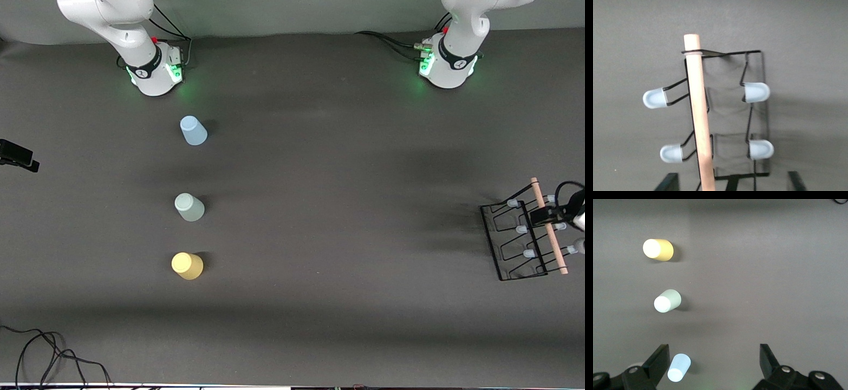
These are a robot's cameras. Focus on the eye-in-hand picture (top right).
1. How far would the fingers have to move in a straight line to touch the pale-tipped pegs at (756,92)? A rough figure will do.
approx. 10 centimeters
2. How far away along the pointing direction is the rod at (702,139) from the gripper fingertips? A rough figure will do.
approx. 4 centimeters
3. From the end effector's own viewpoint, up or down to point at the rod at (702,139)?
up
